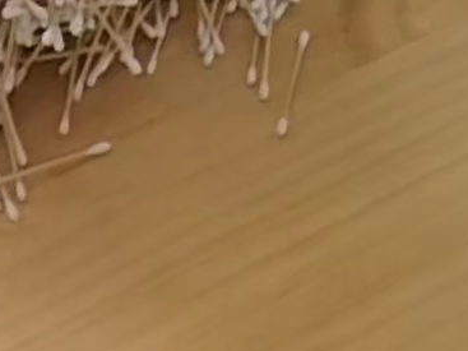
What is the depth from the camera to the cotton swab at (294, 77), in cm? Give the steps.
Edge pixels: (306, 29), (279, 137)
True size across the view ≈ 5.9 cm
Size in pixels = √((306 - 279)² + (137 - 29)²) = 111 px
Focal length ≈ 910 px
Depth = focal length · true size / size in pixels = 910 · 5.9 / 111 = 48.4 cm
